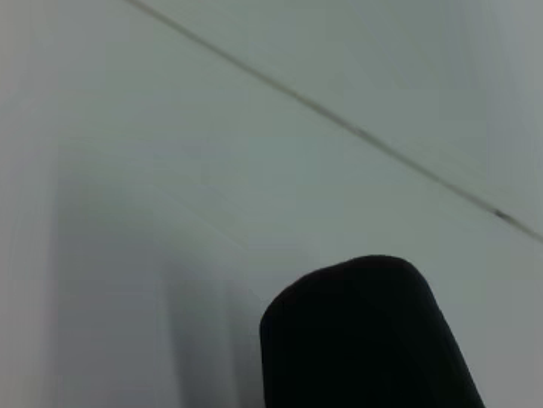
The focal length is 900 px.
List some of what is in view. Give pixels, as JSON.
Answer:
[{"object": "black cloth", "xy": [368, 386]}]

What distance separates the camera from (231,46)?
32.4 centimetres

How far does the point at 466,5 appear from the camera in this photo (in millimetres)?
573

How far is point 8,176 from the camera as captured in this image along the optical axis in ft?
0.698

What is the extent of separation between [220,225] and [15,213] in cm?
7.2

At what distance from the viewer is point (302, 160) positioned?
0.322 m

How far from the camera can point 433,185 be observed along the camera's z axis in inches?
15.61

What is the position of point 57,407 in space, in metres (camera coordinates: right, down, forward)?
(-0.045, 0.043, 0.191)

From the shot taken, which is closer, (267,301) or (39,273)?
(39,273)

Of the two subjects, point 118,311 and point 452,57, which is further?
point 452,57

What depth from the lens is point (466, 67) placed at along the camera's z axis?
51.0 cm

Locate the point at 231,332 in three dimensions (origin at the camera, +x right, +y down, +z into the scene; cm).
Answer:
(-1.1, 3.5, 24.6)

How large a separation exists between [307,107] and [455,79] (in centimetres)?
16.8

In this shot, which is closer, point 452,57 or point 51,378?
point 51,378

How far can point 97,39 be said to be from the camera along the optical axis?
0.871ft

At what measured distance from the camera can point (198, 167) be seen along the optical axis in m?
0.272

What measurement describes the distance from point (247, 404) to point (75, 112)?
3.53 inches

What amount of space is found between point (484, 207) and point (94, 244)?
24.8 cm
